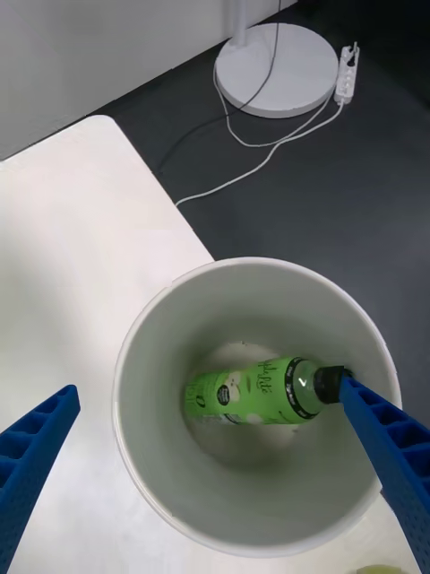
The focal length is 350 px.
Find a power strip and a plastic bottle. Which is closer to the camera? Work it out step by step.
Power strip: pixel (347, 72), depth ≈ 162.0 cm
Plastic bottle: pixel (255, 390), depth ≈ 32.6 cm
Depths: 32.6 < 162.0
Closer: plastic bottle
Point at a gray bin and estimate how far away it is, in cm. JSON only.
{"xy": [153, 359], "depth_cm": 32.7}
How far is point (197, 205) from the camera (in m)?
1.450
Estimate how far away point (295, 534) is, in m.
0.229
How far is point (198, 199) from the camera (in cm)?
146.1
